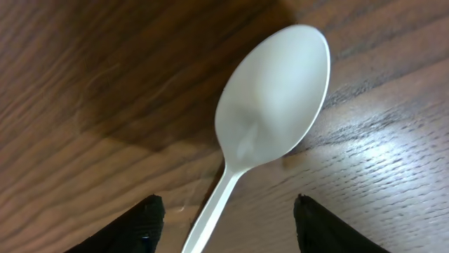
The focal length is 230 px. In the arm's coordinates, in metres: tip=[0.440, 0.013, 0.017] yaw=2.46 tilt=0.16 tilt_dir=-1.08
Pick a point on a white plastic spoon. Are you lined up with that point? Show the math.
White plastic spoon: pixel (270, 105)
Spot straight below the gripper: (230, 177)
Offset right in the image ≈ 0.016 m
Offset up in the image ≈ 0.040 m
Image right, in the arm's axes = (cos(yaw), sin(yaw)) = (cos(2.46), sin(2.46)) = (-0.777, 0.630)
Image up, in the arm's axes = (-sin(yaw), cos(yaw)) = (-0.630, -0.777)
Move = offset right * image right + offset up * image up = 0.016 * (-0.777, 0.630) + 0.040 * (-0.630, -0.777) = (-0.038, -0.021) m
Goal = tip + move = (0.440, 0.013) + (-0.038, -0.021) = (0.402, -0.008) m
Length of the move = sqrt((-0.038)^2 + (-0.021)^2) = 0.043 m
Lined up (within 0.02 m)? 0.043 >= 0.02, so no
